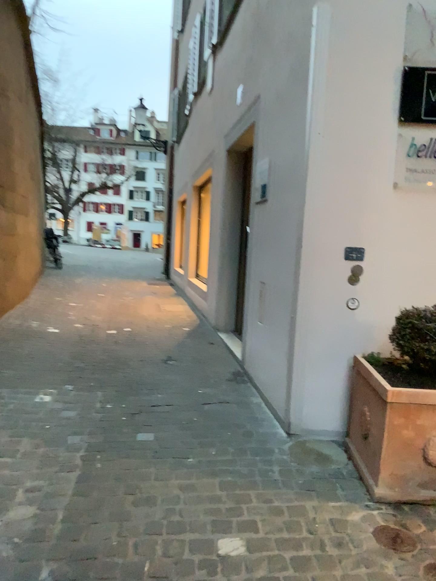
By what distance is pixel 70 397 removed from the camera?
3.40 meters

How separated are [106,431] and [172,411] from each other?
49cm

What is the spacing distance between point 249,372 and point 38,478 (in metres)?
1.98

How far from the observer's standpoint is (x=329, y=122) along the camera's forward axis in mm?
2729

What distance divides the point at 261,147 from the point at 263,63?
76 centimetres

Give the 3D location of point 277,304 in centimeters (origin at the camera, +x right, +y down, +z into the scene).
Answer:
(37, 12, 300)

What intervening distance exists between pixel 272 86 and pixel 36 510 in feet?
10.8

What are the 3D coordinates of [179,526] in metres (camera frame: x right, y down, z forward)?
(-0.16, 1.00, 1.99)

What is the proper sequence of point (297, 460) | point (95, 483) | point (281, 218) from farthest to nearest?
1. point (281, 218)
2. point (297, 460)
3. point (95, 483)

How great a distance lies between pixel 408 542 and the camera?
6.38 feet

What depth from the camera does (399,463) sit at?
224 cm

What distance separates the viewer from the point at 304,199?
8.91ft

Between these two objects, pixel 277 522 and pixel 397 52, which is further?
pixel 397 52

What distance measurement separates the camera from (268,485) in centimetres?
233

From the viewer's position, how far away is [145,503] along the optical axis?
2146 millimetres

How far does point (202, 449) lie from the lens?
268cm

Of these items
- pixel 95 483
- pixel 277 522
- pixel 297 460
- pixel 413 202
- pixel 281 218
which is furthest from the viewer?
pixel 281 218

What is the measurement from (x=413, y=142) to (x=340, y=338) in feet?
3.91

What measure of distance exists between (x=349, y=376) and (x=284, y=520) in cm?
99

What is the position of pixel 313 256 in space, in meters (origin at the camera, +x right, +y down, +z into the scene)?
(0.56, -0.16, 2.79)

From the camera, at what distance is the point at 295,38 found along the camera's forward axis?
3090 mm

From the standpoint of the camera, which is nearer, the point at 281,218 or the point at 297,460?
the point at 297,460

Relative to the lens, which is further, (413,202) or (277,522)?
(413,202)
